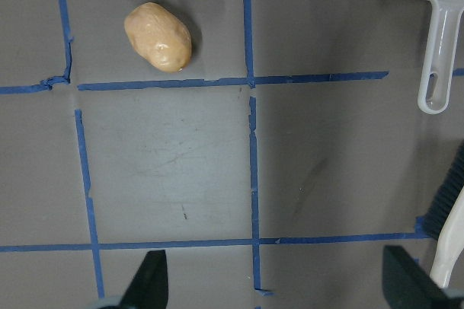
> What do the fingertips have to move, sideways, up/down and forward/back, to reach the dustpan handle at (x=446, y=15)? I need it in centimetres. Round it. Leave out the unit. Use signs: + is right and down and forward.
21, -16, 26
